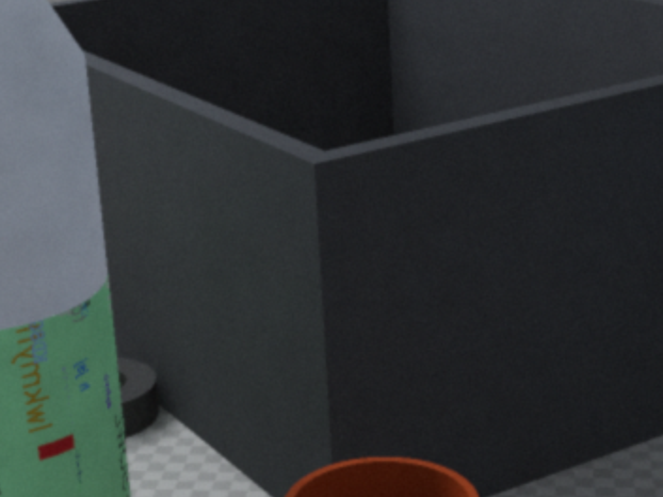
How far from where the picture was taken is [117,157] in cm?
78.3

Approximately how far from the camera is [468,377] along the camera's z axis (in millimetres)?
680

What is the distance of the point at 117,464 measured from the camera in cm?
55.8

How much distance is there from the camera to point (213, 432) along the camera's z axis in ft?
2.475

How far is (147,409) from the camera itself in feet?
2.567

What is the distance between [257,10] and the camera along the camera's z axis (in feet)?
3.350

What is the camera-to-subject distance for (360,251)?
632 millimetres

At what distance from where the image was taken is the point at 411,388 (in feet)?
2.182

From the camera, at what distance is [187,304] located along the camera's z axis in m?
0.748
